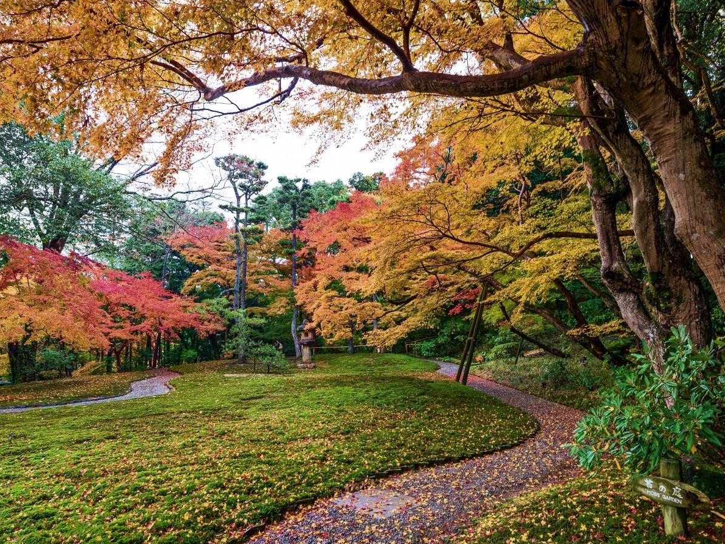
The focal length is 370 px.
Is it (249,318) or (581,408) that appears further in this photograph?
(249,318)

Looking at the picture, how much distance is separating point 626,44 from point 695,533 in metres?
3.33

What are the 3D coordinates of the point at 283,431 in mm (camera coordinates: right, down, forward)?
(-1514, 3033, 6575)

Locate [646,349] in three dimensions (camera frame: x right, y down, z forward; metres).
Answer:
(2.99, 0.88, 4.08)

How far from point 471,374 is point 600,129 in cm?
1367

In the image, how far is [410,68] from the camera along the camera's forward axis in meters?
2.76

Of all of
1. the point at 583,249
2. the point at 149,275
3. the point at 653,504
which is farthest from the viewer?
the point at 149,275

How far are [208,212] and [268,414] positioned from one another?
1589cm

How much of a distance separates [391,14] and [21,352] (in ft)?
62.6

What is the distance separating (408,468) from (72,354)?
1894 cm

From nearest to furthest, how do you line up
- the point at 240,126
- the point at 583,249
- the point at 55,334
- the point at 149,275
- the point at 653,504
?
the point at 653,504 < the point at 240,126 < the point at 583,249 < the point at 55,334 < the point at 149,275

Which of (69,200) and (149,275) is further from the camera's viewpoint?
(149,275)

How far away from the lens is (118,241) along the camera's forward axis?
36.6ft

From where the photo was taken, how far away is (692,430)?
2.41 m

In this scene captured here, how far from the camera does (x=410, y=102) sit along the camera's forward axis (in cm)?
462

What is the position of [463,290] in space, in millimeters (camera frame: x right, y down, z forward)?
(2524, 565, 9633)

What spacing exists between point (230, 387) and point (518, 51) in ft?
35.6

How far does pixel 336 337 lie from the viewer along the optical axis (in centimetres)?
1432

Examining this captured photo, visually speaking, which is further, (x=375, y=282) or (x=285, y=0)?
(x=375, y=282)

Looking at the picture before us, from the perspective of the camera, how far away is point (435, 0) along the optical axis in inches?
160

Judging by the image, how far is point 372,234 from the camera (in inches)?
283

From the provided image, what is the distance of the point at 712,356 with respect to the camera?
321 centimetres

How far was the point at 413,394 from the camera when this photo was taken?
9423 millimetres
